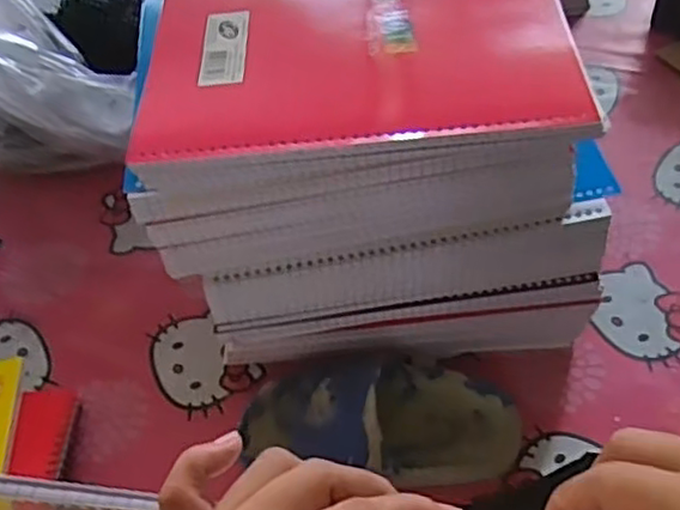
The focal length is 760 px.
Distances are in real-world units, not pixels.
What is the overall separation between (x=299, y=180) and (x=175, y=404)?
208 millimetres

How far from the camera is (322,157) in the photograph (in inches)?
16.13

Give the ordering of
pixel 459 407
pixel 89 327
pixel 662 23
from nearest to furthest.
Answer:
1. pixel 459 407
2. pixel 89 327
3. pixel 662 23

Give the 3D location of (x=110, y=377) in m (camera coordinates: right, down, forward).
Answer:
(-0.166, 0.089, 0.554)

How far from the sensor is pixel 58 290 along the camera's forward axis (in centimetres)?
60.8

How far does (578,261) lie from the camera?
471 millimetres

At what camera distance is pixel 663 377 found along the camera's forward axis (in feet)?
1.68

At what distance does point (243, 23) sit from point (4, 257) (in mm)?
314

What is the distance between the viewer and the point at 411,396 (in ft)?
1.65

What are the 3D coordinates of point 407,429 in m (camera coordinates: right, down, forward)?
(0.043, 0.111, 0.486)

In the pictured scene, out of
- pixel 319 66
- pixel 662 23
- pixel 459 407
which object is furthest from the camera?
pixel 662 23

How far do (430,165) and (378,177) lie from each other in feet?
0.10

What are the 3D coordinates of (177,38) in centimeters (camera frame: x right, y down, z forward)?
(-10.1, -13.4, 47.0)

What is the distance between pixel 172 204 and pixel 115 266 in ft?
0.70

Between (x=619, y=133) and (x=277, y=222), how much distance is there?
1.213 feet

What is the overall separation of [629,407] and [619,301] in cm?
8.7

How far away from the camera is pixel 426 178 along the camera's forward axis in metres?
0.44

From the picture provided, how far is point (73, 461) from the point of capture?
0.51m

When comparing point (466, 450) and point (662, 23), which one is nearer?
point (466, 450)

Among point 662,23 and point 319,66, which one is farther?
point 662,23

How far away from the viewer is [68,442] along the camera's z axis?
0.52 metres

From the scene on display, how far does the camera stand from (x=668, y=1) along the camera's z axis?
2.330 ft

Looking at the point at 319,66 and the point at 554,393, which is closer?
the point at 319,66
